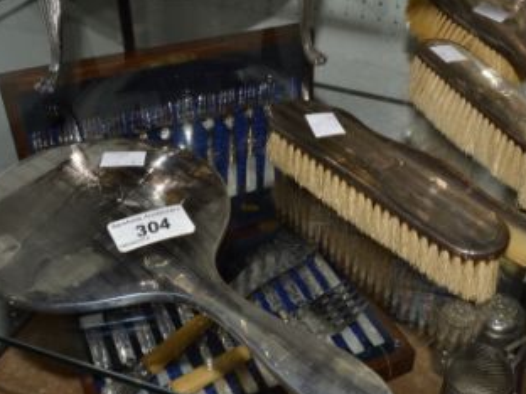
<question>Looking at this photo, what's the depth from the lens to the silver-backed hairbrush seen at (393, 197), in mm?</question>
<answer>Looks like 593 mm.</answer>
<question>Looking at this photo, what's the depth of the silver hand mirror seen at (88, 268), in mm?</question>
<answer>Looks like 540 mm.</answer>
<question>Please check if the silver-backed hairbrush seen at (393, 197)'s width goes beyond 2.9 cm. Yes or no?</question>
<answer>yes</answer>
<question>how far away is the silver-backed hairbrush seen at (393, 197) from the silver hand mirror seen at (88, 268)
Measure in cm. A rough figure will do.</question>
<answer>I'd say 17 cm.</answer>
